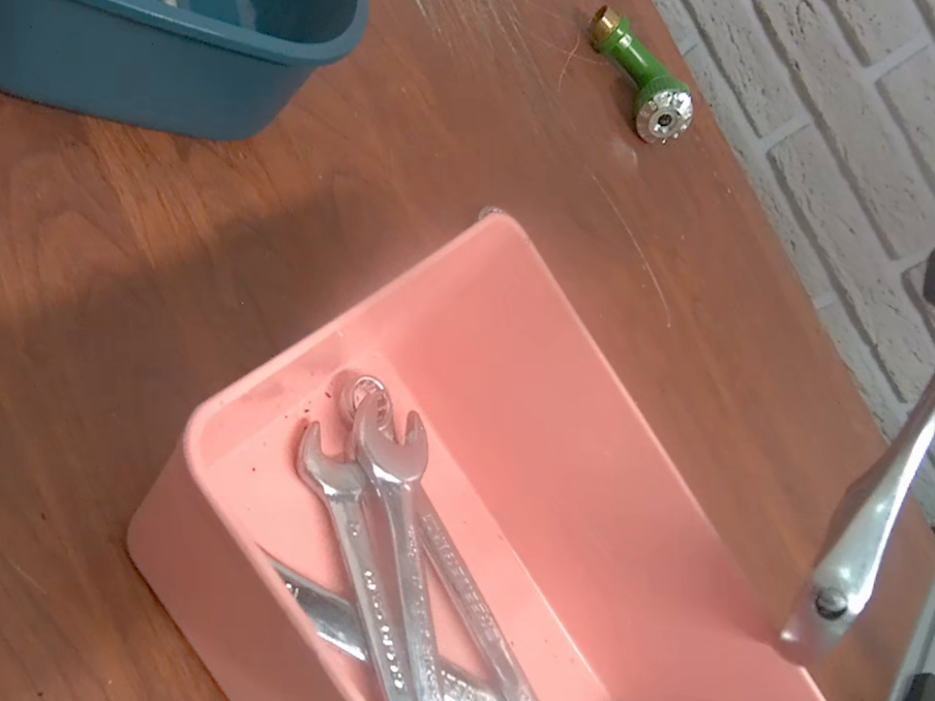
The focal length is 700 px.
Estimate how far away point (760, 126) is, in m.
0.658
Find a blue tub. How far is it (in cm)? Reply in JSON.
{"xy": [46, 19], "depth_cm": 21.3}
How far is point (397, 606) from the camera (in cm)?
25.8
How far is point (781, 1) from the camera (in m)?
0.619
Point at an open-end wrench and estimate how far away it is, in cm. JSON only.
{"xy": [335, 480], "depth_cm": 26.1}
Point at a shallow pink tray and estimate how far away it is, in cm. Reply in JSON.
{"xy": [632, 617], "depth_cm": 28.7}
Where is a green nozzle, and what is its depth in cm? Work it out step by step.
Location: (660, 92)
Opposite edges: (609, 8), (676, 136)
Size in the image = √((676 - 609)² + (136 - 8)²) = 144 px
True size ≈ 10.2 cm
Distance from the camera = focal length · true size / size in the image = 700 · 10.2 / 144 = 49.6 cm
